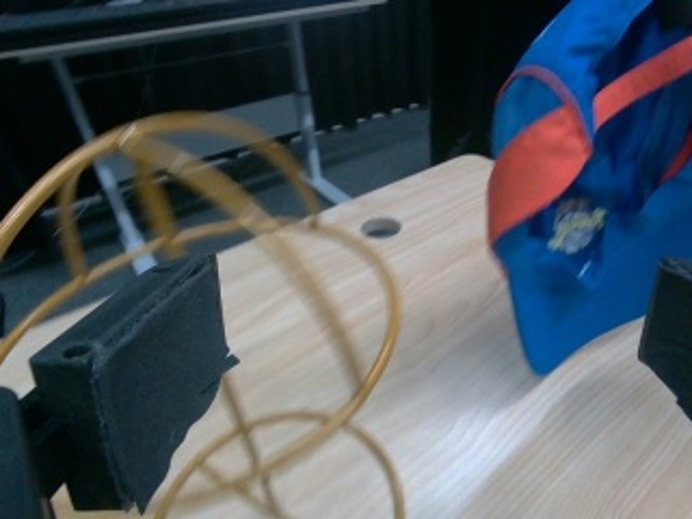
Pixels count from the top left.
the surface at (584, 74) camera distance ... 23 cm
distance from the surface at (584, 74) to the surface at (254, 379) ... 33 cm
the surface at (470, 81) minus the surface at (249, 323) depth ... 102 cm
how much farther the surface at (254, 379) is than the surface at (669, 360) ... 32 cm
